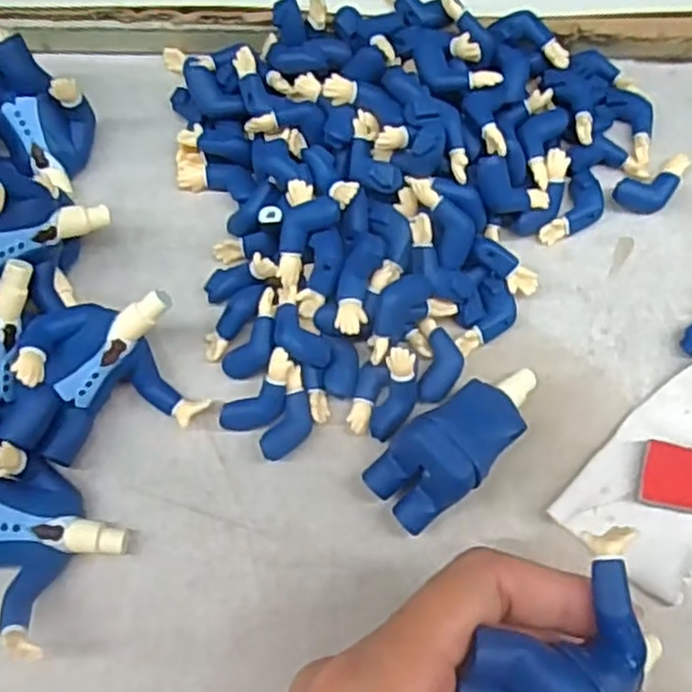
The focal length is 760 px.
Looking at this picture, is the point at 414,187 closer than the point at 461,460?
No

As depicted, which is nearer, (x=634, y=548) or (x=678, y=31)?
(x=634, y=548)

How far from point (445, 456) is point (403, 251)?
2.52 inches

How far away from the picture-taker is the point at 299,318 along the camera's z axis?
227 millimetres

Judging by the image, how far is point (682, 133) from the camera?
0.253 metres

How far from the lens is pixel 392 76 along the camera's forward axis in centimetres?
23.1

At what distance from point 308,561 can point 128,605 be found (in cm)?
5.2

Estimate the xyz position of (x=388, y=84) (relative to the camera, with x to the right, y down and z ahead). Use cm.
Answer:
(1.3, -8.1, 23.1)

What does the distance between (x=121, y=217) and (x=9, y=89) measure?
0.169 ft

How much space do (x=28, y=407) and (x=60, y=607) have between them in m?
0.057

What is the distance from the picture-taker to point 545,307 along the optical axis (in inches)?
9.39

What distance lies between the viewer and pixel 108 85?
10.33 inches

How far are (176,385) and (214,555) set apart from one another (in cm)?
5.2

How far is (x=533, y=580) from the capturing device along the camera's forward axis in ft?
0.557

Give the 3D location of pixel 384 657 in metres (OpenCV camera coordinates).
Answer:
(0.008, 0.062, 0.152)

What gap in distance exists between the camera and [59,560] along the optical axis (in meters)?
0.213

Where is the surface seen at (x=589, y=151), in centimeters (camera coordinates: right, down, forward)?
(7.9, -6.3, 24.4)

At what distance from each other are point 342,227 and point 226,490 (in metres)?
0.085

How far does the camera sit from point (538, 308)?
0.239 m

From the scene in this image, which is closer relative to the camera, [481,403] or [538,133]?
[481,403]

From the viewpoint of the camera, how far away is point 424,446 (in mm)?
205
